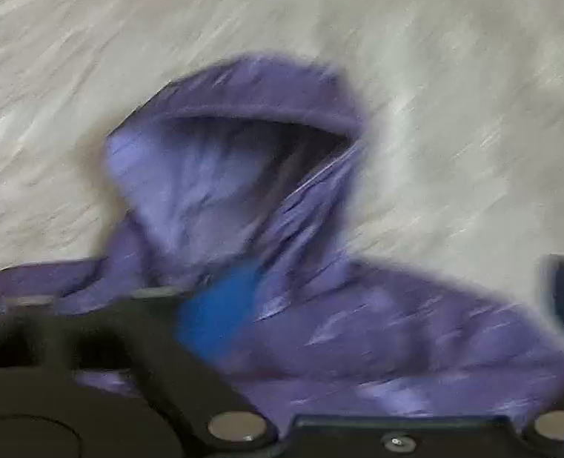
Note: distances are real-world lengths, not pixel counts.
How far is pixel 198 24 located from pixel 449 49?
343mm

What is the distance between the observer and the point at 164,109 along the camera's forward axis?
43.5 centimetres

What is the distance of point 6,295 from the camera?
1.419ft

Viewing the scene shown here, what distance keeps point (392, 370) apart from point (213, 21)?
21.32 inches

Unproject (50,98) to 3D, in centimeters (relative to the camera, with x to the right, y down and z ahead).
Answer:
(-30.4, -15.3, 64.9)

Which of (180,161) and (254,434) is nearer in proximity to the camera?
(254,434)

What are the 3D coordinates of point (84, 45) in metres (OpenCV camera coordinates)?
(-0.295, -0.249, 0.729)

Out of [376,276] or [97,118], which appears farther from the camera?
[97,118]

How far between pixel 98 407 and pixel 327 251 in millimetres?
323

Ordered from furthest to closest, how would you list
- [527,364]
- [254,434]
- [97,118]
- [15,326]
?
[97,118] > [527,364] > [15,326] > [254,434]

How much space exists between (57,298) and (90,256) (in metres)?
0.056

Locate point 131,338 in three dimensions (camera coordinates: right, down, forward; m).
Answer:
(-0.025, 0.018, 0.087)

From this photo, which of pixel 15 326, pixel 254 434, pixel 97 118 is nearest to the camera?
pixel 254 434

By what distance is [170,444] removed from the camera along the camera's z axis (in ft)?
0.197

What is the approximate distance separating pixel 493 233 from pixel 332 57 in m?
0.291

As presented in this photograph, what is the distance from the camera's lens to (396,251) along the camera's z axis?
394mm

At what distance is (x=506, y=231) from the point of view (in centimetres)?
38.5

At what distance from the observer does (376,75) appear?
53.7cm

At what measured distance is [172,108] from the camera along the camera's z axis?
1.418ft

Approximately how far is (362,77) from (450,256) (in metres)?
0.241

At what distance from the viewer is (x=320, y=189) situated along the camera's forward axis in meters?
0.399

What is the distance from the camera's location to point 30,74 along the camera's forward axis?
0.706m

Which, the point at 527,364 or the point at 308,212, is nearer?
the point at 527,364
